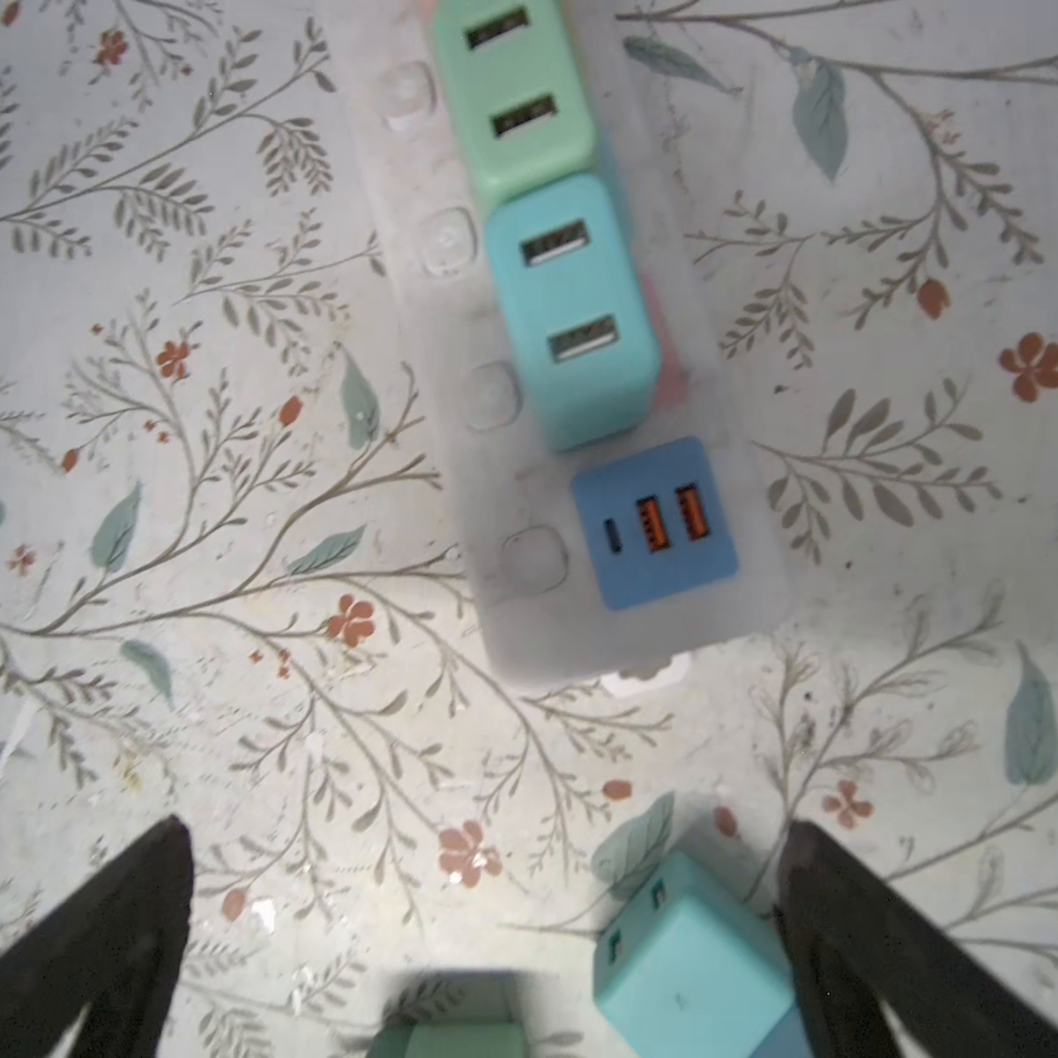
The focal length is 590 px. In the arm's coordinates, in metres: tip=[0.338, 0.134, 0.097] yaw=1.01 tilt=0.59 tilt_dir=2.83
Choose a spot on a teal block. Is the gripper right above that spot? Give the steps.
Teal block: at (690, 964)
Going straight down, the gripper lands at: (527, 721)
Offset right in the image ≈ 0.042 m
Offset up in the image ≈ -0.048 m
Image right, in the arm's axes = (cos(yaw), sin(yaw)) = (cos(1.01), sin(1.01)) = (0.532, 0.847)
Image up, in the arm's axes = (-sin(yaw), cos(yaw)) = (-0.847, 0.532)
Move = offset right × image right + offset up × image up = 0.042 × (0.532, 0.847) + (-0.048) × (-0.847, 0.532) = (0.063, 0.010) m
Goal = tip + move = (0.338, 0.134) + (0.063, 0.010) = (0.401, 0.144) m
Distance to move = √(0.063² + 0.010²) = 0.064 m
Lined up (within 0.02 m)? 0.064 ≥ 0.02, so no
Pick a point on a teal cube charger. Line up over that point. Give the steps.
Teal cube charger: at (584, 343)
Going straight down, the gripper lands at: (527, 721)
Offset right in the image ≈ 0.019 m
Offset up in the image ≈ 0.081 m
Image right, in the arm's axes = (cos(yaw), sin(yaw)) = (cos(1.01), sin(1.01)) = (0.532, 0.847)
Image up, in the arm's axes = (-sin(yaw), cos(yaw)) = (-0.847, 0.532)
Move = offset right × image right + offset up × image up = 0.019 × (0.532, 0.847) + 0.081 × (-0.847, 0.532) = (-0.058, 0.059) m
Goal = tip + move = (0.338, 0.134) + (-0.058, 0.059) = (0.280, 0.193) m
Distance to move = √((-0.058)² + 0.059²) = 0.083 m
Lined up before moving (within 0.02 m)? 0.083 ≥ 0.02, so no
